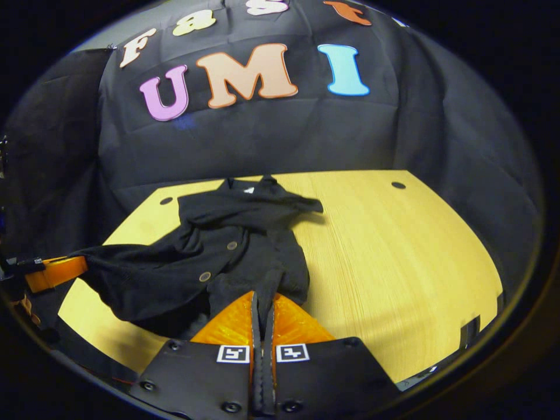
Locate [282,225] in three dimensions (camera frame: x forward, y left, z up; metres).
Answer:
(0.395, -0.005, -0.035)

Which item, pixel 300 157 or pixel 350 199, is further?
pixel 300 157

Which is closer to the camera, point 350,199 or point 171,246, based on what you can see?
point 171,246

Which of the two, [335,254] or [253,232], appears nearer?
[335,254]

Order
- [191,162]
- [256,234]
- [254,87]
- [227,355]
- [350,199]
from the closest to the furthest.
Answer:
1. [227,355]
2. [256,234]
3. [350,199]
4. [254,87]
5. [191,162]

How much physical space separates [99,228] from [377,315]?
49.51 inches

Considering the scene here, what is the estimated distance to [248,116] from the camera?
2.180ft

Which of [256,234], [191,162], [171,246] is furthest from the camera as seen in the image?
[191,162]

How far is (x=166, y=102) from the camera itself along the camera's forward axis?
2.025ft

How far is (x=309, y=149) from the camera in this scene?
71.6 cm

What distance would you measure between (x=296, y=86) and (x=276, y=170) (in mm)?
402

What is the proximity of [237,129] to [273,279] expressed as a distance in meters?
0.714

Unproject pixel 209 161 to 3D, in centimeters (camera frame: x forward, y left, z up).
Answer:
(78.1, 30.0, 25.0)

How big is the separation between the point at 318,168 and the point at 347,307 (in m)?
0.624

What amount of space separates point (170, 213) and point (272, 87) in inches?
24.65

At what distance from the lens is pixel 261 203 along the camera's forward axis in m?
0.430

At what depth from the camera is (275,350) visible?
0.204 ft

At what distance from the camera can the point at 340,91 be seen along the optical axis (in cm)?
56.6

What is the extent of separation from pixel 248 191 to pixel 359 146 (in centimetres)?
47.9

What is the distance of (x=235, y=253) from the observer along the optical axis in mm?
341

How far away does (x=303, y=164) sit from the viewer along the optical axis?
2.471 ft

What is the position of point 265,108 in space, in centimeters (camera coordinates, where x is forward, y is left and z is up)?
(64.2, 4.1, 44.2)

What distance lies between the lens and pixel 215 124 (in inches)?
27.03
